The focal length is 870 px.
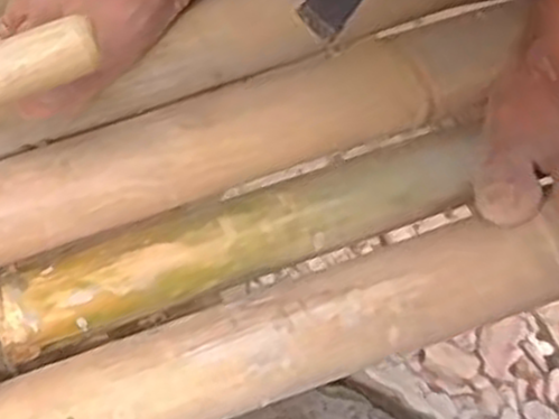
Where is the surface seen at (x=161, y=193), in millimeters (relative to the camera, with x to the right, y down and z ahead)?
(-68, -9, 500)

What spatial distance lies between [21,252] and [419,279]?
8.69 inches

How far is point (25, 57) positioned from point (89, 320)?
0.549 ft

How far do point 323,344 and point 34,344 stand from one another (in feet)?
0.515

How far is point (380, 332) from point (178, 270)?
4.47 inches

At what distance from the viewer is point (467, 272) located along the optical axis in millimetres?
530

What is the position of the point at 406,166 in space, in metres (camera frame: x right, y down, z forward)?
(0.071, -0.027, 0.555)

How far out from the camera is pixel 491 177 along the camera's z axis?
556 millimetres

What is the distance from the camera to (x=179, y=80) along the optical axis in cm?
50.4

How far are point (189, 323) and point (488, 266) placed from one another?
17.2cm

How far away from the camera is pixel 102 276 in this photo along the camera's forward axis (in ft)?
1.605

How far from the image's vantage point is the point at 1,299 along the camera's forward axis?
1.534ft

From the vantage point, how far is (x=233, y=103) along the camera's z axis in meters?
0.513

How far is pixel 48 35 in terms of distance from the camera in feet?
1.283

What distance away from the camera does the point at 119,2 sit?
1.500 ft

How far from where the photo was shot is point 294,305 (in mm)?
499

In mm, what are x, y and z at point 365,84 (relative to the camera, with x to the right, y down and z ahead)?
(48, -75, 540)
